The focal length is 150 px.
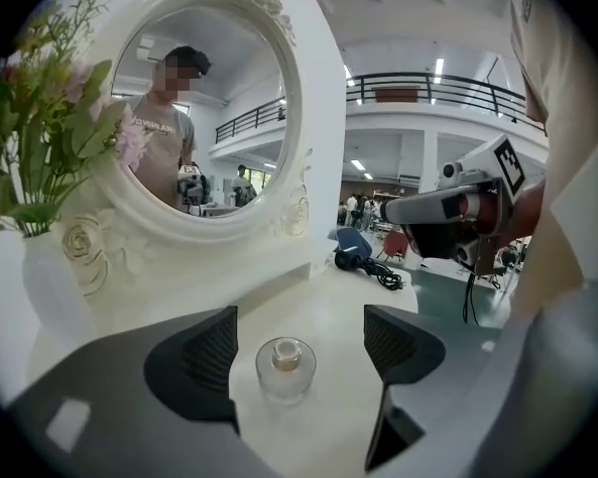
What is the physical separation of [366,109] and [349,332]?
322.2 centimetres

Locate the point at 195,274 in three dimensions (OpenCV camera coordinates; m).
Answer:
(-0.197, 0.069, 0.254)

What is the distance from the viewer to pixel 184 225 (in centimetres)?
22.2

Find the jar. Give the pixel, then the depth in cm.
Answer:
(284,368), 12.7 cm

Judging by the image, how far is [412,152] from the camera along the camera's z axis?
2713mm

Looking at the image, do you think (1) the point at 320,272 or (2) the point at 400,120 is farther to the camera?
(2) the point at 400,120

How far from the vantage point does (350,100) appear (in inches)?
91.11

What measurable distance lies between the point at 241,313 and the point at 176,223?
0.218m

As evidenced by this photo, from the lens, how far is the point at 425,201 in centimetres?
12.0

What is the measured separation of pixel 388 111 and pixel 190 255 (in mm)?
3171

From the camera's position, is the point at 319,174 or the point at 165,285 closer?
the point at 165,285

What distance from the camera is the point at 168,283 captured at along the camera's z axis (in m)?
0.212

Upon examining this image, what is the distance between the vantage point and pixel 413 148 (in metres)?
2.510

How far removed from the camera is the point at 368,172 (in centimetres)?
434.6

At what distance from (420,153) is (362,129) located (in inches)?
63.71

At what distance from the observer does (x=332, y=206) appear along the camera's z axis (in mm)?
916

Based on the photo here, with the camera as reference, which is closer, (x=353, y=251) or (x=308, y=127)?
(x=308, y=127)

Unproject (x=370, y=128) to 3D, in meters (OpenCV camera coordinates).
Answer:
(1.265, -1.955, 2.187)
